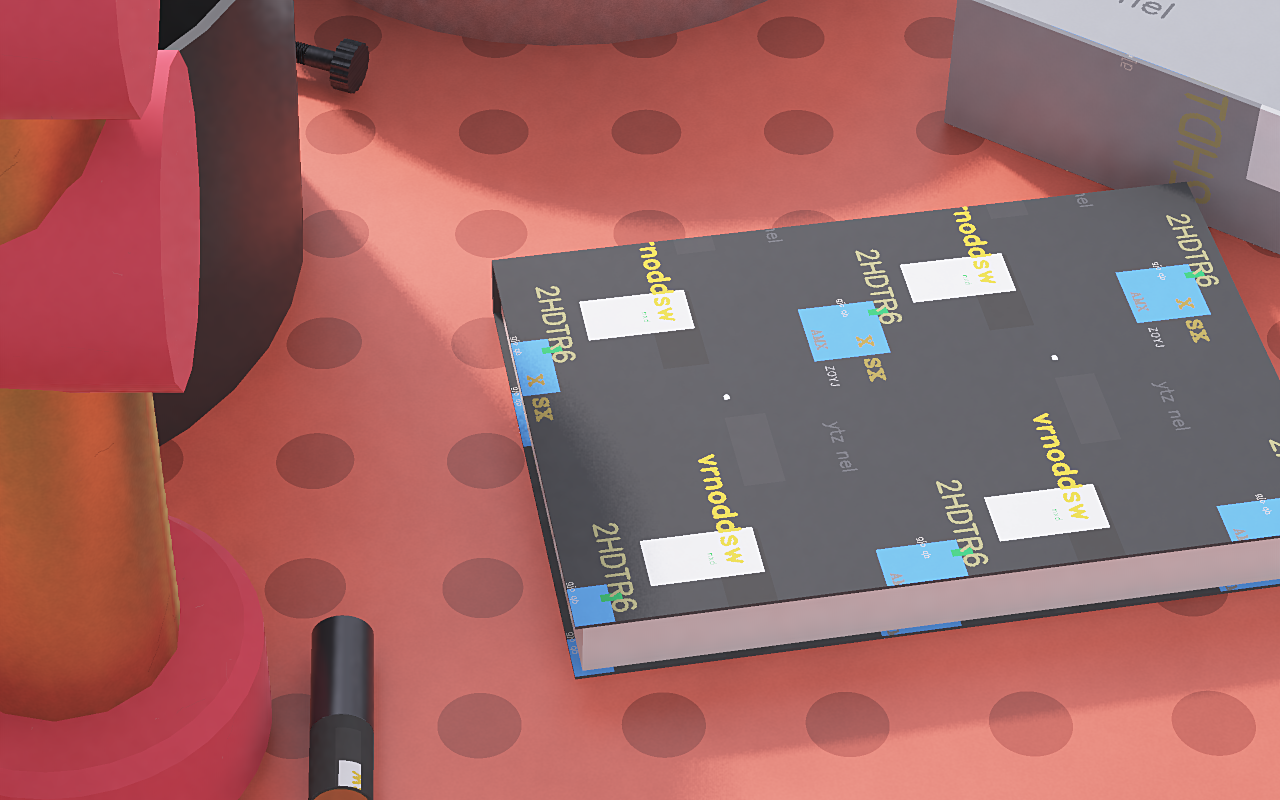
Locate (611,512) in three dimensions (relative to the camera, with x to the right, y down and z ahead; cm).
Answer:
(-0.7, 2.6, 73.8)

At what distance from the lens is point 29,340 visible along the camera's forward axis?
1.907 feet

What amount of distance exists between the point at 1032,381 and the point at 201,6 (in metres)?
0.25

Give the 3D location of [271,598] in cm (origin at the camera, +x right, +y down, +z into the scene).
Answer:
(-8.7, 4.7, 74.2)

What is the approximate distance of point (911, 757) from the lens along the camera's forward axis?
71.1 cm

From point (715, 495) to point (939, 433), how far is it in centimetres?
5.8

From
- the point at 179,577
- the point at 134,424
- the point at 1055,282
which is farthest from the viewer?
the point at 1055,282

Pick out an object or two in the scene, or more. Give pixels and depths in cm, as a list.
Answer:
- bolt (338, 63): 86.6 cm
- battery (341, 710): 70.0 cm

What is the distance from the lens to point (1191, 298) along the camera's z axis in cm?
79.4

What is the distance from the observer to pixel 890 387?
77.0 cm

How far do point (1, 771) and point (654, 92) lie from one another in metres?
0.30

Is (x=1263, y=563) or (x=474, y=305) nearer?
(x=1263, y=563)

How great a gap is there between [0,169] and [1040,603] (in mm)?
290

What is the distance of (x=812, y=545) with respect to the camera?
0.73 metres

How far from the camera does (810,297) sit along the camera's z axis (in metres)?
0.79

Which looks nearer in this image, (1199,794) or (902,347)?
(1199,794)

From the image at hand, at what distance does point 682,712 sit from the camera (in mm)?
720

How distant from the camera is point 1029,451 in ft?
2.48
